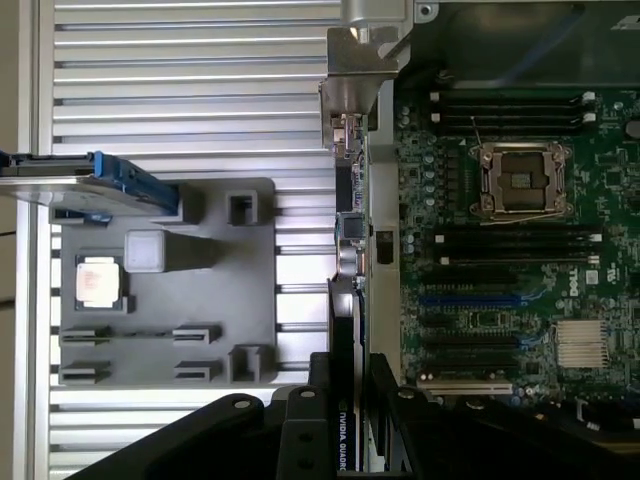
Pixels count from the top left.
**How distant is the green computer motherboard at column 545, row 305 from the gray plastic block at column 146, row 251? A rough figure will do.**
36 centimeters

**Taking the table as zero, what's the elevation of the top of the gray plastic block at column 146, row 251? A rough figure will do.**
14 centimeters

